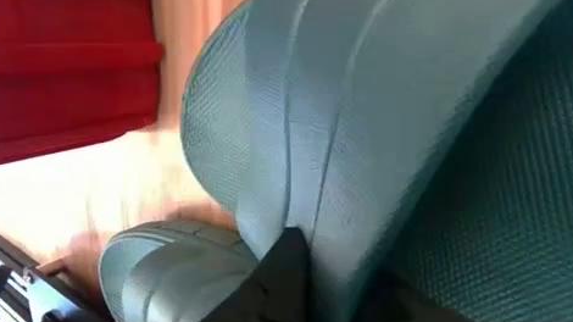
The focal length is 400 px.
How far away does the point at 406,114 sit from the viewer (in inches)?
2.81

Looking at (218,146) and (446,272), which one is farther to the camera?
(218,146)

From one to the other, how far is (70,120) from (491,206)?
0.158 metres

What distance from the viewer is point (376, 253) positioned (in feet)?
0.239

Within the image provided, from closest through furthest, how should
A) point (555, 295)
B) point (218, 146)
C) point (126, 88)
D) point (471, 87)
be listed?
point (471, 87), point (555, 295), point (218, 146), point (126, 88)

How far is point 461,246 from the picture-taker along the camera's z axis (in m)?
0.089

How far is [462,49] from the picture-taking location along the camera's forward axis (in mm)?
66

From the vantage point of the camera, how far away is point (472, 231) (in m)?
0.089

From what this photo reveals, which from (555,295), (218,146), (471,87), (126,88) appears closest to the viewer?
(471,87)

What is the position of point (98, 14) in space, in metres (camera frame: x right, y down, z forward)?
(-0.079, -0.061, 0.166)

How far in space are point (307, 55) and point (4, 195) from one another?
0.374 metres

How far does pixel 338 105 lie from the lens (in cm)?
8.4

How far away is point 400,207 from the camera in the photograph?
7.0 centimetres

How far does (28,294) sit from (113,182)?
161 mm

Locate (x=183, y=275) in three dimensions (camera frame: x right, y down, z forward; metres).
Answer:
(-0.044, 0.049, 0.167)

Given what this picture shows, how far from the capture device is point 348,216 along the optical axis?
0.078 metres

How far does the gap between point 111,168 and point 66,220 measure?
0.287 feet

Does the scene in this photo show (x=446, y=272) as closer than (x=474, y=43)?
No

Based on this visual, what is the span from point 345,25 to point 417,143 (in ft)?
0.108

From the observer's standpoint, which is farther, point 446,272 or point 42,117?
point 42,117

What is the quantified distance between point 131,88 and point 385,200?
15.6cm

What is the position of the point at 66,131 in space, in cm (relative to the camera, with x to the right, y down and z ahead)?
(-9.2, -1.2, 16.3)

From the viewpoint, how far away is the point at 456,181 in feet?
0.295
